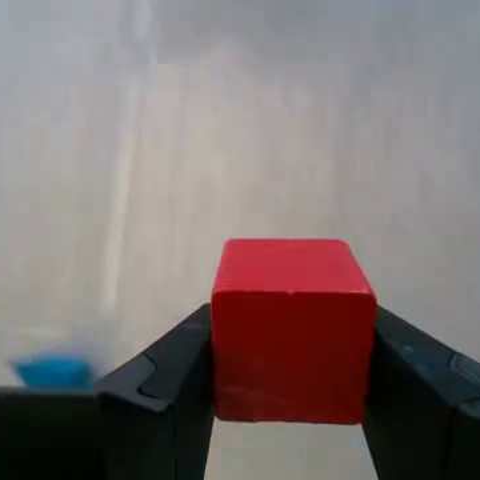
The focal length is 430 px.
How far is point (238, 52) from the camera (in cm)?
23.6
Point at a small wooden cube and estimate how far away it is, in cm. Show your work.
Position in the image: (294, 331)
Opposite edges: (212, 332), (374, 332)
Size in the image = 374 - 212 = 162 px
Real size ≈ 2.9 cm
Depth = focal length · real size / size in the image = 430 · 2.9 / 162 = 7.7 cm
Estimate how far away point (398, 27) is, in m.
0.23
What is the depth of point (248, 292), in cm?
7.8
